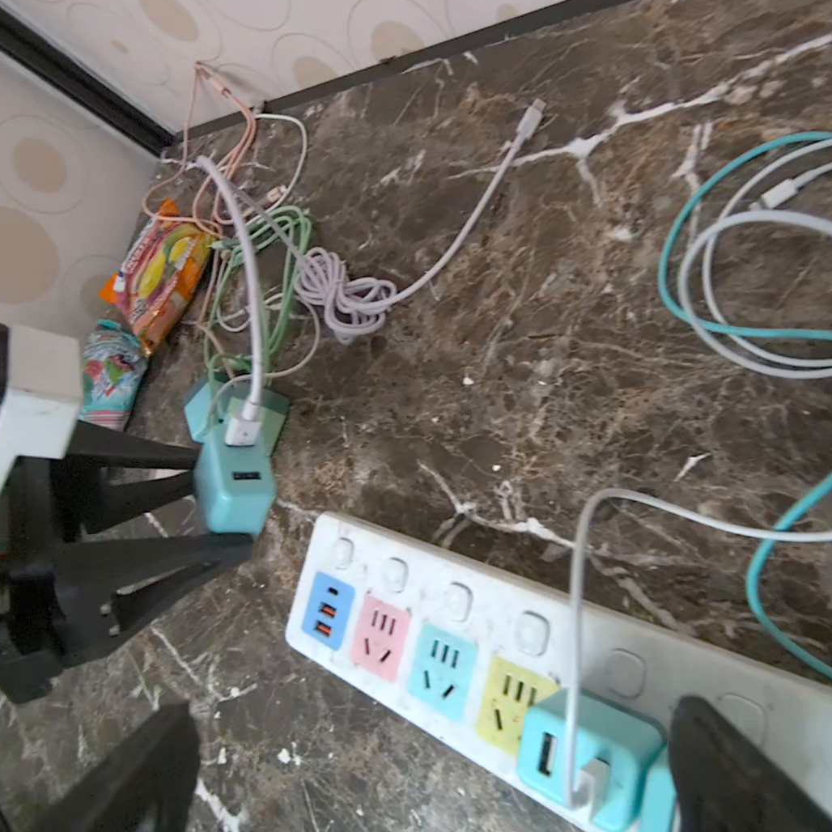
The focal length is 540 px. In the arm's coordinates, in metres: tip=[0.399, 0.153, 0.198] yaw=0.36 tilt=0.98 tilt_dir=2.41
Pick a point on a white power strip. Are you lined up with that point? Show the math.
White power strip: at (436, 631)
Where the gripper would land, going straight down: (649, 677)
Error right in the picture ~ -0.101 m
Error up in the picture ~ 0.017 m
Picture right, in the arm's axes = (cos(yaw), sin(yaw)) = (cos(0.36), sin(0.36)) = (0.936, 0.352)
Picture up, in the arm's axes = (-sin(yaw), cos(yaw)) = (-0.352, 0.936)
Move = error right * picture right + error up * picture up = -0.101 * (0.936, 0.352) + 0.017 * (-0.352, 0.936) = (-0.101, -0.020) m
Goal = tip + move = (0.399, 0.153) + (-0.101, -0.020) = (0.298, 0.133) m
Length of the move = sqrt((-0.101)**2 + (-0.020)**2) = 0.103 m
Lined up (within 0.02 m)? 0.103 >= 0.02, so no
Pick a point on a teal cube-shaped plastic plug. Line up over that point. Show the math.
Teal cube-shaped plastic plug: at (620, 739)
Where the gripper would land, going straight down: (649, 677)
Error right in the picture ~ -0.003 m
Error up in the picture ~ -0.016 m
Picture right, in the arm's axes = (cos(yaw), sin(yaw)) = (cos(0.36), sin(0.36)) = (0.936, 0.352)
Picture up, in the arm's axes = (-sin(yaw), cos(yaw)) = (-0.352, 0.936)
Move = error right * picture right + error up * picture up = -0.003 * (0.936, 0.352) + (-0.016) * (-0.352, 0.936) = (0.003, -0.016) m
Goal = tip + move = (0.399, 0.153) + (0.003, -0.016) = (0.402, 0.137) m
Length of the move = sqrt(0.003**2 + (-0.016)**2) = 0.016 m
Lined up to begin with (within 0.02 m)? 0.016 < 0.02, so yes
